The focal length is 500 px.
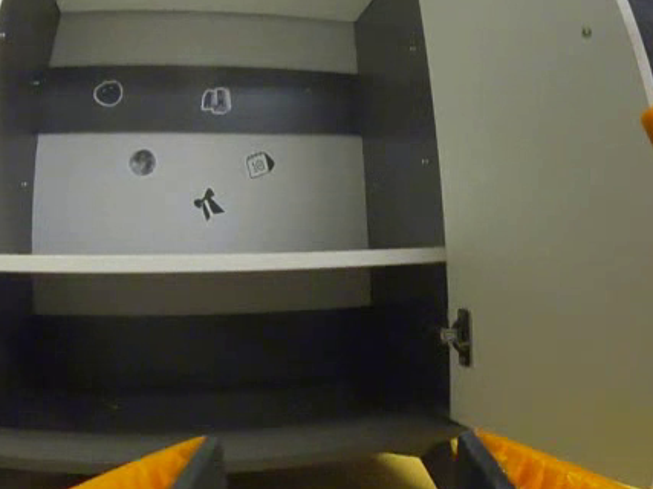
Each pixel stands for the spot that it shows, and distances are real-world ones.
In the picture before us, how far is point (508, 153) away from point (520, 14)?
0.461 feet

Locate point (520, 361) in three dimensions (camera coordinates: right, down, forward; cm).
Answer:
(17.0, 11.9, 39.7)

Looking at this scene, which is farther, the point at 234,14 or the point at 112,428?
the point at 234,14

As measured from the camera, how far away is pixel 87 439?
44.9 cm

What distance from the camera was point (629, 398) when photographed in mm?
279

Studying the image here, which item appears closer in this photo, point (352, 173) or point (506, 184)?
point (506, 184)

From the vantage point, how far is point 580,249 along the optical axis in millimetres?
326

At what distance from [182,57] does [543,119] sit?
0.581m

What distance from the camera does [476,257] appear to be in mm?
457

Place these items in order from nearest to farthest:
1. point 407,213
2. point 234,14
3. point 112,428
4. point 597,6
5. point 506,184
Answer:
point 597,6, point 506,184, point 112,428, point 407,213, point 234,14

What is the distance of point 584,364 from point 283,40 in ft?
2.298

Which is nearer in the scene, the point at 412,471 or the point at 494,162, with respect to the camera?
the point at 494,162

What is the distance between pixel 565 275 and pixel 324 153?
19.49 inches

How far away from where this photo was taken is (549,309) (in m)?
0.362

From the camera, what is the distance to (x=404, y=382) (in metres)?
0.625

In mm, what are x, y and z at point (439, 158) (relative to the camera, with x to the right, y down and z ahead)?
(123, -105, 510)

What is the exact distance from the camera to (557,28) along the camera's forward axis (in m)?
0.312

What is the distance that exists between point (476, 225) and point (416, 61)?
0.261 metres

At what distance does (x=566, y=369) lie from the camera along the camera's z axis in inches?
13.46

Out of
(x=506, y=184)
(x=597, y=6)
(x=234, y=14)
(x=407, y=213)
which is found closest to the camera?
(x=597, y=6)

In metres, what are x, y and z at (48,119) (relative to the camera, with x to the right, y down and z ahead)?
(-0.429, -0.209, 0.641)

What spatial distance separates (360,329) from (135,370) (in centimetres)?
34.6

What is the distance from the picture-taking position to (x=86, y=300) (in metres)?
0.638
